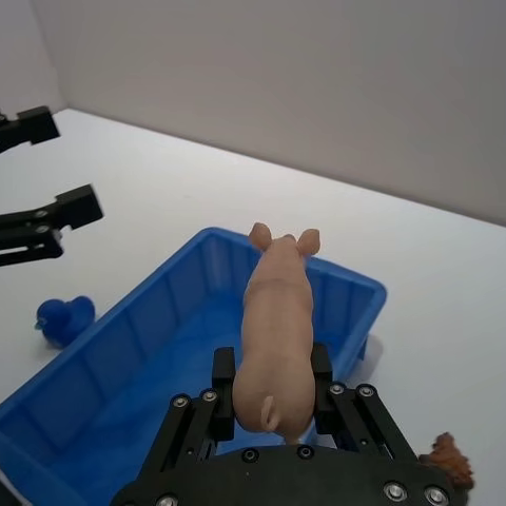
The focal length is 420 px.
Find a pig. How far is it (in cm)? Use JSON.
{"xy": [273, 389], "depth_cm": 14.6}
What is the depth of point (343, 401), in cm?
14.4
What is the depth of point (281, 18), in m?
0.513
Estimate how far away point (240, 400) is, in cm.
14.7
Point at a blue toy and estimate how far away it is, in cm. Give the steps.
Location: (62, 320)
Opposite edges: (44, 336), (83, 296)
Size in pixels = sqrt((83 - 44)**2 + (336 - 296)**2) = 56 px
Actual size ~ 4.8 cm
Distance from the camera = focal length * actual size / size in pixels = 420 * 4.8 / 56 = 36.0 cm
